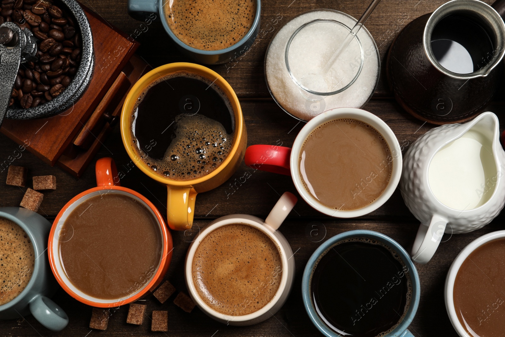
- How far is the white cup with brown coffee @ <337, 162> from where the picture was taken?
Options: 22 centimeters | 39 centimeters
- 39 centimeters
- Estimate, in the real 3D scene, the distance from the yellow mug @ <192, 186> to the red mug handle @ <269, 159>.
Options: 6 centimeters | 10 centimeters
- 6 centimeters
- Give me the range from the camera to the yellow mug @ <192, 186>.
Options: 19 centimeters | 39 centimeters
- 39 centimeters
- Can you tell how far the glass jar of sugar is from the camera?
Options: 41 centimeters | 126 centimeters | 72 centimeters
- 41 centimeters
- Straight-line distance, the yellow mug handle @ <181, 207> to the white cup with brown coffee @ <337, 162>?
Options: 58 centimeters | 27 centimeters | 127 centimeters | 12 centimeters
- 12 centimeters
